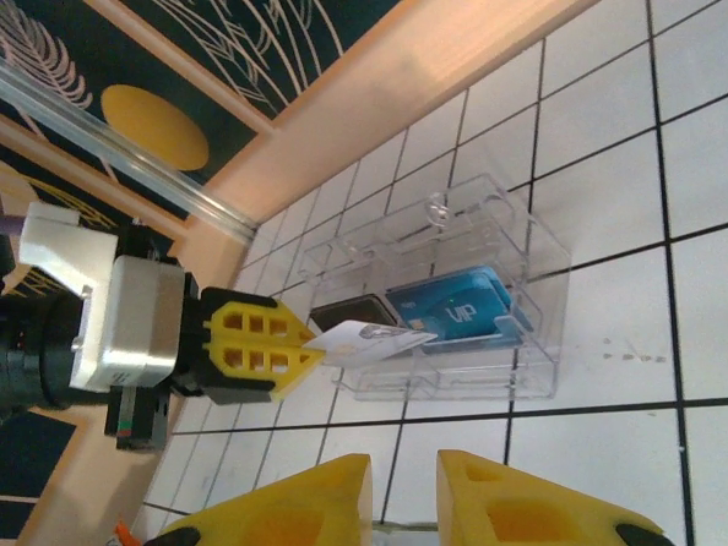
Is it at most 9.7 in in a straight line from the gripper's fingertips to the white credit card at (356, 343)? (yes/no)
Yes.
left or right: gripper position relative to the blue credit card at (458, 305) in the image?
Left.
